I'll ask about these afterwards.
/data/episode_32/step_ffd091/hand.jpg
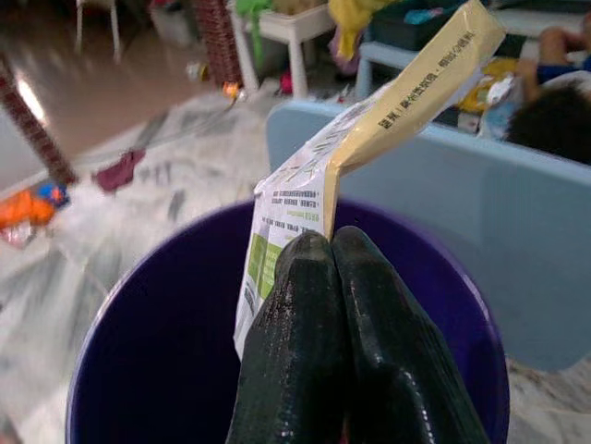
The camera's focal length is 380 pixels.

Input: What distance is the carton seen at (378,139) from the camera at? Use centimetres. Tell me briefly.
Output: It's roughly 10.4 cm from the lens.
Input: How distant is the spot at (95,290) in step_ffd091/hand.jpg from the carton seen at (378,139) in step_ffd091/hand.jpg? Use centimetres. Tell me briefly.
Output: My estimate is 112.9 cm.
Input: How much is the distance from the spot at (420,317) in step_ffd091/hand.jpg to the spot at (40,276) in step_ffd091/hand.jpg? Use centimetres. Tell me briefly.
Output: Estimated: 131.6 cm.
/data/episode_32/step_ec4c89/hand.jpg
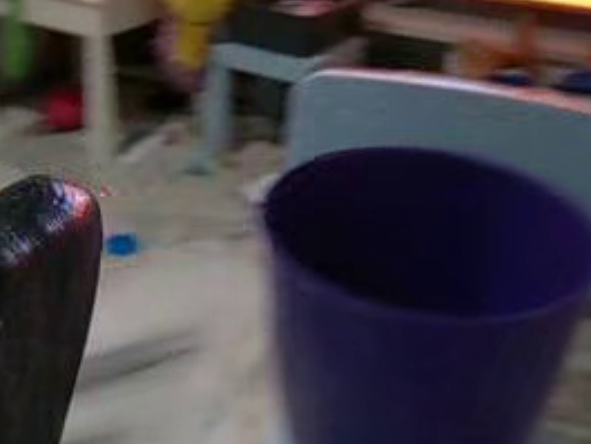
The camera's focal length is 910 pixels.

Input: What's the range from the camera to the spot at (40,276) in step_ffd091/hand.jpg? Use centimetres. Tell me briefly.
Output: That's 111.3 cm.
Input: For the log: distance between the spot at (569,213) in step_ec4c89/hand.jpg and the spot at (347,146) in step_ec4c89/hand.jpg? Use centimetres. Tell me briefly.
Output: Estimated: 23.3 cm.
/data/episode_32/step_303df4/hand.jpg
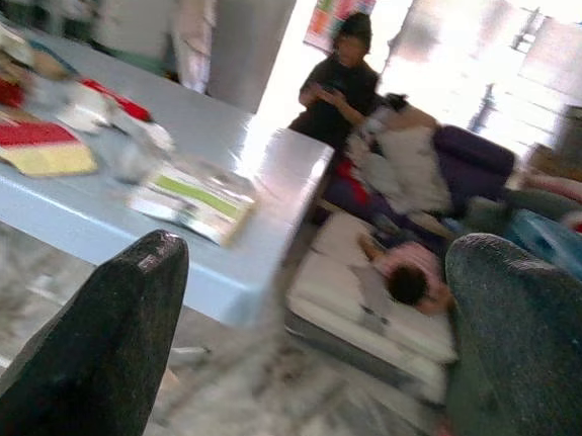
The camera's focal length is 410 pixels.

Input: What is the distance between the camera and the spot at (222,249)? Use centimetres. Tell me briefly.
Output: Around 36.4 cm.
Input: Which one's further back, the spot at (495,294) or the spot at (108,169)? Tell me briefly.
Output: The spot at (108,169).
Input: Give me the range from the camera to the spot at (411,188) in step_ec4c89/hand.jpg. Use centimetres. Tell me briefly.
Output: 84.0 cm or so.
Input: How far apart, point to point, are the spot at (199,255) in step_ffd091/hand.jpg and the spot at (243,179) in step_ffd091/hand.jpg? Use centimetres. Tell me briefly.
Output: Close to 102.7 cm.
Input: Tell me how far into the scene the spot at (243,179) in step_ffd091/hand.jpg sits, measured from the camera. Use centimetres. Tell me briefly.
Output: I'd say 133.9 cm.
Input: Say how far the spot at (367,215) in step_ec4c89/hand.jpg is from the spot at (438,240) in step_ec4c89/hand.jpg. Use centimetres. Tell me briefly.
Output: Just about 7.3 cm.
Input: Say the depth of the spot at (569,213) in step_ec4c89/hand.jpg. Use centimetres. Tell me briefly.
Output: Its depth is about 77.0 cm.
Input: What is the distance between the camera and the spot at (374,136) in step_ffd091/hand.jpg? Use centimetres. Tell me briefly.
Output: Its depth is about 10.4 cm.
